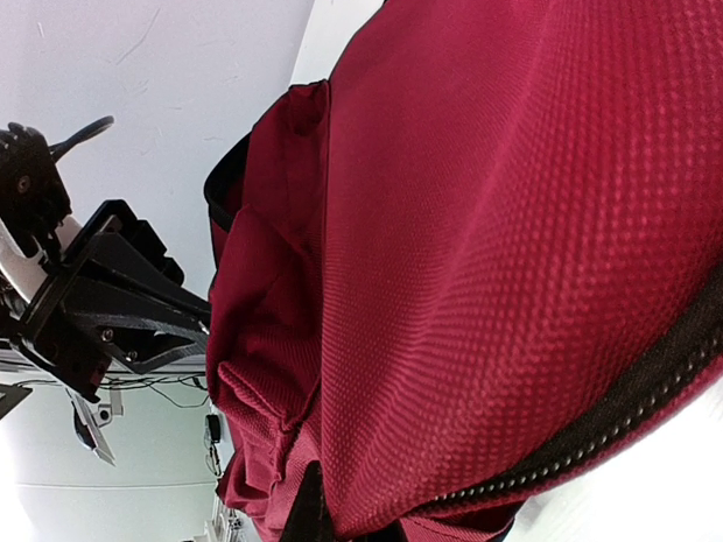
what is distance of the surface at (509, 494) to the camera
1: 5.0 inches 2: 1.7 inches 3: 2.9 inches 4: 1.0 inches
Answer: 3: 2.9 inches
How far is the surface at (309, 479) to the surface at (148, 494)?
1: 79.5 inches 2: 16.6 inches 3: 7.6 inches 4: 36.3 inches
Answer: 1: 79.5 inches
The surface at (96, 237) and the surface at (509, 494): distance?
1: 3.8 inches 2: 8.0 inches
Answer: 2: 8.0 inches
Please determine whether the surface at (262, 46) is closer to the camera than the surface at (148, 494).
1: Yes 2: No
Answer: 1: Yes
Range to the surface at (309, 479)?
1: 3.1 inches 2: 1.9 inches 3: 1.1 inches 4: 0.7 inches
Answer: 1: 3.1 inches
